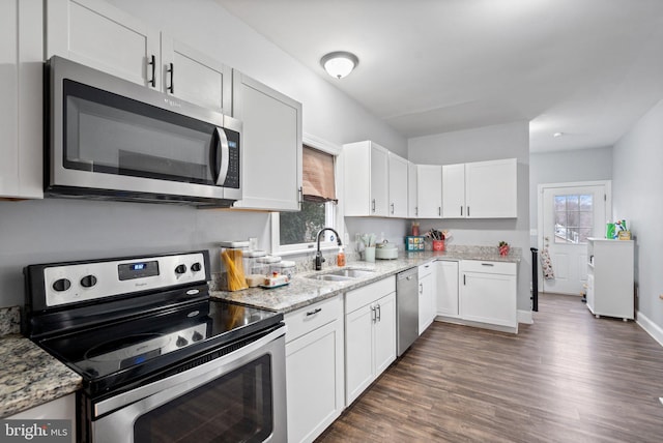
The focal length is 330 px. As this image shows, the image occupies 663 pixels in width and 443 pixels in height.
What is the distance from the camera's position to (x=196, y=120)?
1502mm

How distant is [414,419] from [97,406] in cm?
193

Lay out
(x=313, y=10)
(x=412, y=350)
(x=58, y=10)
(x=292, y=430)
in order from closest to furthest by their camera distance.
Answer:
(x=58, y=10) < (x=292, y=430) < (x=313, y=10) < (x=412, y=350)

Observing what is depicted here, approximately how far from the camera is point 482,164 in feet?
14.0

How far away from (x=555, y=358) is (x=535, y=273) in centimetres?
155

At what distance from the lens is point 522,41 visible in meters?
2.44

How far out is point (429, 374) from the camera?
279cm

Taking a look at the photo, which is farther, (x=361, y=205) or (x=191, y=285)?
(x=361, y=205)

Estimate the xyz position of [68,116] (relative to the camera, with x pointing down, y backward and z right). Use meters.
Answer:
(-0.35, -1.09, -0.87)

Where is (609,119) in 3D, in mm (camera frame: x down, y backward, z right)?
(-1325, -4281, 3613)

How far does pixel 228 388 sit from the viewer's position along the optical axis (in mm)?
1240

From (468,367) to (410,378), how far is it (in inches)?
23.3

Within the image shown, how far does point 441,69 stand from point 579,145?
4263 millimetres

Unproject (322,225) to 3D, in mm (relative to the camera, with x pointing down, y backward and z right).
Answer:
(35, -3188, -85)

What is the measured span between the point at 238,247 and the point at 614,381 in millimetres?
3147

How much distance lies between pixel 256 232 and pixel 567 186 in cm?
616

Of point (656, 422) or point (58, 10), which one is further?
point (656, 422)

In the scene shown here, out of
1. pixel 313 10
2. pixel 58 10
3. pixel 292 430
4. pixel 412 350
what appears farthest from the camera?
pixel 412 350

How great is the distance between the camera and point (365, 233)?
377 cm

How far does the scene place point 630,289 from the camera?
432 cm

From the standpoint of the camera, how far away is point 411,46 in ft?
8.23

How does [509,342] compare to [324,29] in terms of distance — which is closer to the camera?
[324,29]

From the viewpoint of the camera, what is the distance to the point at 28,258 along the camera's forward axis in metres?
1.28
